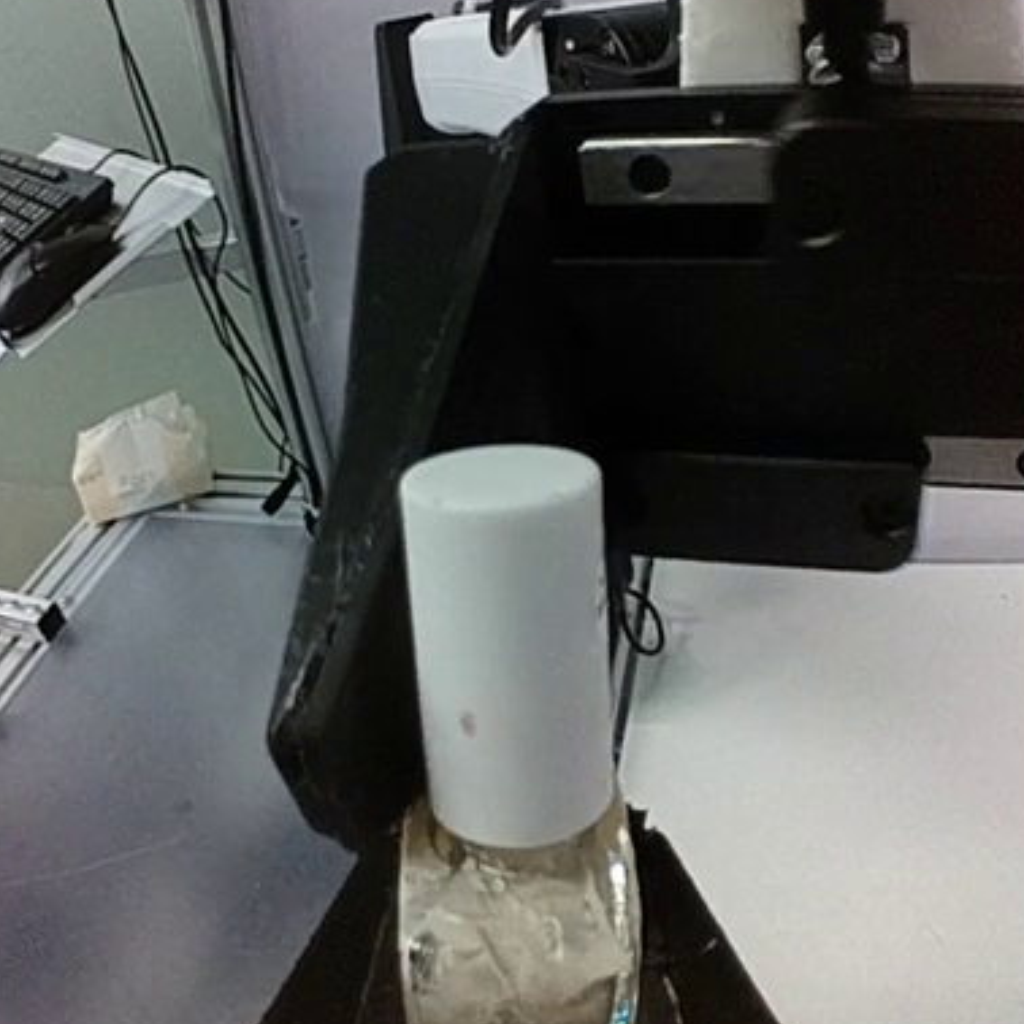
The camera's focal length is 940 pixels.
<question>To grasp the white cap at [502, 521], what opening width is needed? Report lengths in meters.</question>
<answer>0.015 meters.</answer>
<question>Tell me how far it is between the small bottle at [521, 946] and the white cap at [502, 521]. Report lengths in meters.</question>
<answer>0.037 meters.</answer>
